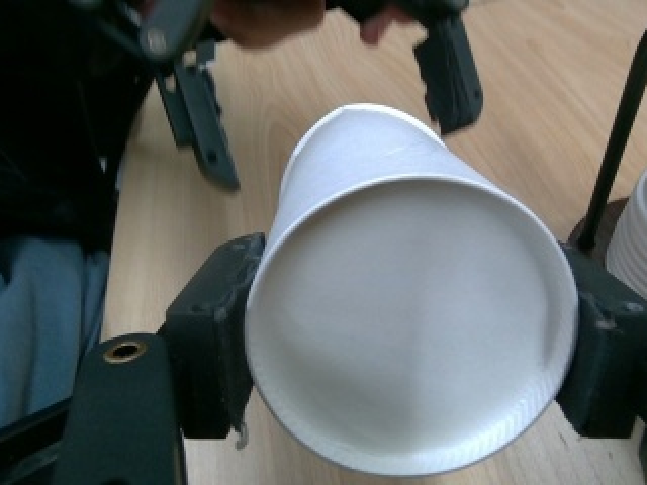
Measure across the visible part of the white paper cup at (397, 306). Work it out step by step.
True size ≈ 5.2 cm
Endpoints: (294, 433), (494, 187)
Apparent size = sqrt((494 - 294)^2 + (433 - 187)^2) = 317 px
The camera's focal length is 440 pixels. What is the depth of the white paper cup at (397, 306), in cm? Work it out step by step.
Distance = focal length * true size / apparent size = 440 * 5.2 / 317 = 7.2 cm
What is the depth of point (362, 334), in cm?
7.4
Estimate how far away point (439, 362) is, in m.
0.076
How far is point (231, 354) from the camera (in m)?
0.072
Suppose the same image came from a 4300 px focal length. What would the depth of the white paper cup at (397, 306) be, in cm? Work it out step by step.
Distance = focal length * true size / apparent size = 4300 * 5.2 / 317 = 70.5 cm
